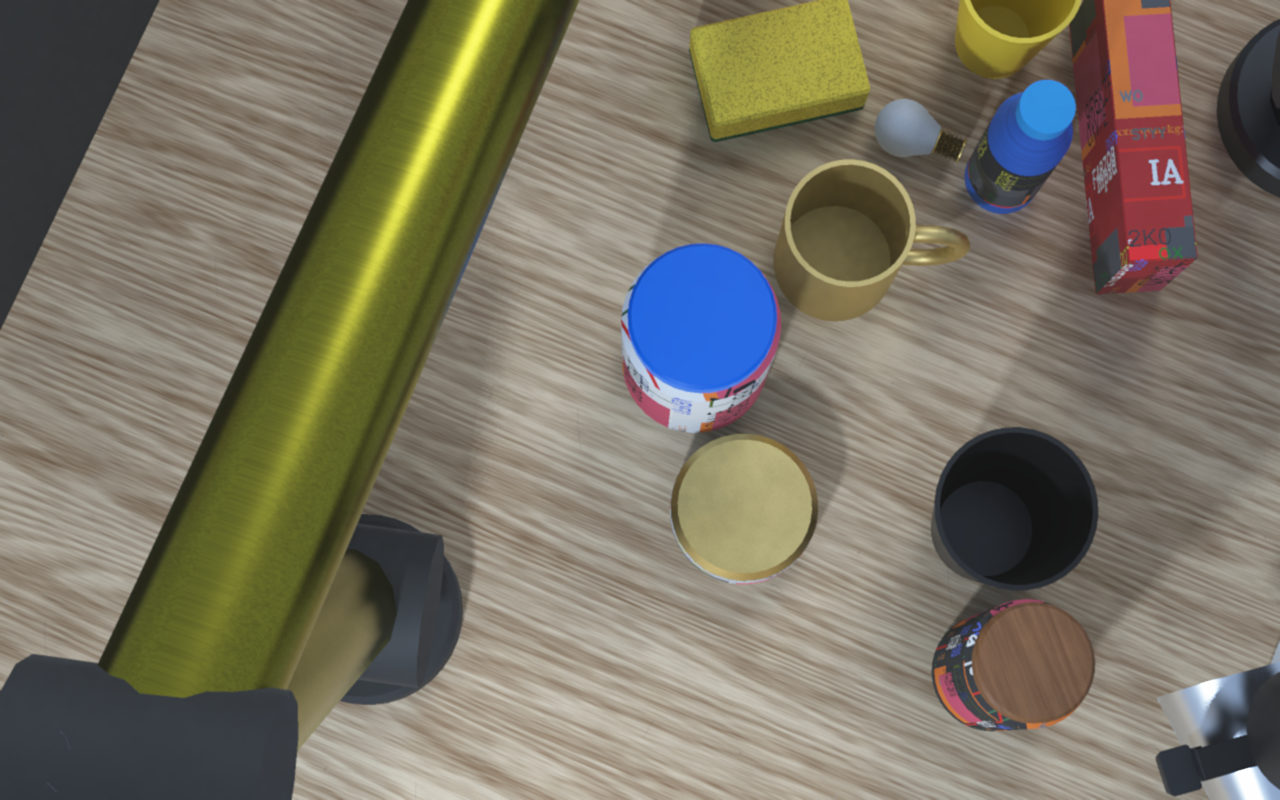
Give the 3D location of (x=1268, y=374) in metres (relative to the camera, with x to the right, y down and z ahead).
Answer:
(0.374, -0.015, 1.284)

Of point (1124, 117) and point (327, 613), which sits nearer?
point (327, 613)

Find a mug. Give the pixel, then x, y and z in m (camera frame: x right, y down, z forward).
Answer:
(852, 240), at (0.127, -0.096, 1.292)

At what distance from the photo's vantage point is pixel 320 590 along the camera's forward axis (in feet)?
2.470

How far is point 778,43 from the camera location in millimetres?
1278

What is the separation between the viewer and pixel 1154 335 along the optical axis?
1.287 metres

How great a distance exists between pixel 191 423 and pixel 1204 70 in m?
0.648

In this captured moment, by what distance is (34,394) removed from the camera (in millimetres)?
1278

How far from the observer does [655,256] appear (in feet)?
4.245

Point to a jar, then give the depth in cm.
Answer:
[1014, 667], 110.6 cm

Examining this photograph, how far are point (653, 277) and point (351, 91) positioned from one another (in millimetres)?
272

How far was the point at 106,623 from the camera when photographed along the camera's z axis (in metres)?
1.257

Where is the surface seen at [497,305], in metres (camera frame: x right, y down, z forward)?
(-0.085, -0.056, 1.288)

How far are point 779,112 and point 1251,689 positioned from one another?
0.427 meters

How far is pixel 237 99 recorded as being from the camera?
1308mm

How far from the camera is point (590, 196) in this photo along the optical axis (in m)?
1.300

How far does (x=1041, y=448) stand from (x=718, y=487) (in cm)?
18.5

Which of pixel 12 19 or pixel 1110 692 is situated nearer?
pixel 12 19

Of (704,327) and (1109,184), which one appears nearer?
(704,327)
